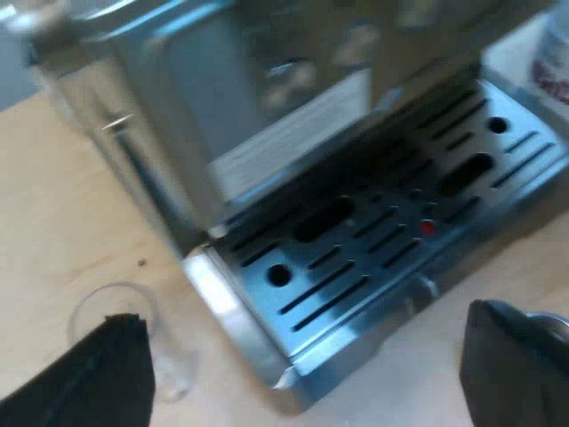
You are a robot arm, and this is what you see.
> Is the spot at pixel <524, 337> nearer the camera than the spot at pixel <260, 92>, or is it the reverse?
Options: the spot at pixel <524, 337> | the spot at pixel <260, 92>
the spot at pixel <524, 337>
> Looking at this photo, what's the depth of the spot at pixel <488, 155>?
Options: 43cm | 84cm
43cm
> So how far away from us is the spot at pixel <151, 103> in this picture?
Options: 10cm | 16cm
16cm
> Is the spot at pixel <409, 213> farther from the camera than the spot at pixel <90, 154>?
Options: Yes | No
No
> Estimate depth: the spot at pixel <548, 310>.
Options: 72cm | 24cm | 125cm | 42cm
42cm
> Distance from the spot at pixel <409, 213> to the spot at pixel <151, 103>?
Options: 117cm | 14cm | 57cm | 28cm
28cm
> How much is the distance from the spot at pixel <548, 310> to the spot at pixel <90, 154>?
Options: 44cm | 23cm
44cm
